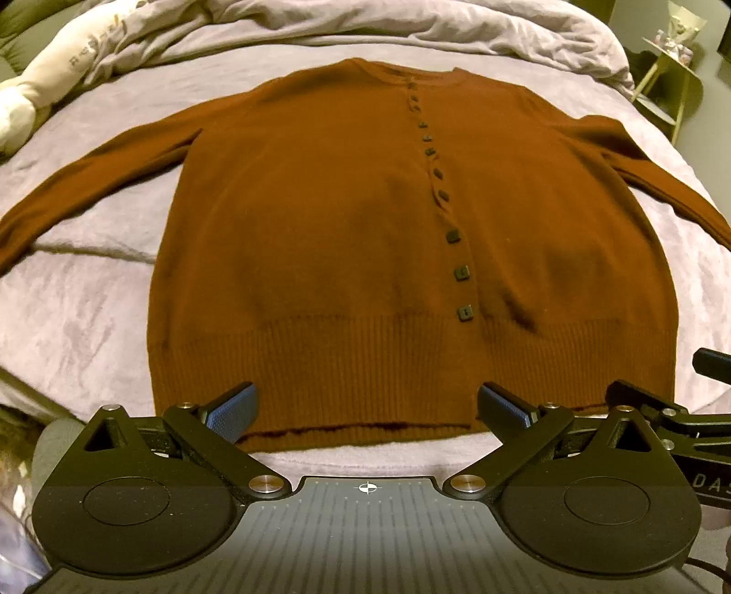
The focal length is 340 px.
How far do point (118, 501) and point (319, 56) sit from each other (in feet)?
2.199

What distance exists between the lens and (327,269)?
0.765 feet

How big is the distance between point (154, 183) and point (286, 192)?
16.2cm

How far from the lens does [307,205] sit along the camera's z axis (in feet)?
0.832

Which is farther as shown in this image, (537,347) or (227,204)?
(227,204)

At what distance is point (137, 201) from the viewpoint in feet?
0.913

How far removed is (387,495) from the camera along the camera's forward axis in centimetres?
5.9

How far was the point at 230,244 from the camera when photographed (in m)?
0.243

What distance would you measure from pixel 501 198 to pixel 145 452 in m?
0.308

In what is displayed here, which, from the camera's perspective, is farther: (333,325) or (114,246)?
(114,246)

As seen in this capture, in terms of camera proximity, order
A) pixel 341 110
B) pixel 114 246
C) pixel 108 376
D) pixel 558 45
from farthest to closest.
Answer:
pixel 558 45
pixel 341 110
pixel 114 246
pixel 108 376

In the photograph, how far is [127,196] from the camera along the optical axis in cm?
28.1

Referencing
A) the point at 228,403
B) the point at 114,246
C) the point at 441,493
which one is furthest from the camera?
the point at 114,246

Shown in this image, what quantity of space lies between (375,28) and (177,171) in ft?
1.791

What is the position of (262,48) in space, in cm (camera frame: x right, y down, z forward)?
(-20.8, -51.8, 54.0)

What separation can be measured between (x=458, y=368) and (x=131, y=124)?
55.1 cm

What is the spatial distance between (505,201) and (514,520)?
28.4cm

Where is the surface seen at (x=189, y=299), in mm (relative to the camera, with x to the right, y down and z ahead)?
(-127, -2, 228)

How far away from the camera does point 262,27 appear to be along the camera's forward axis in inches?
21.17

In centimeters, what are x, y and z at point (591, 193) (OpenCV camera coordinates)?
(25.2, -11.9, 30.6)

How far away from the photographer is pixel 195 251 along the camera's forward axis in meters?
0.244

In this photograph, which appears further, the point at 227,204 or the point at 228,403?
the point at 227,204

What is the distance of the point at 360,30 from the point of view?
1.824 feet
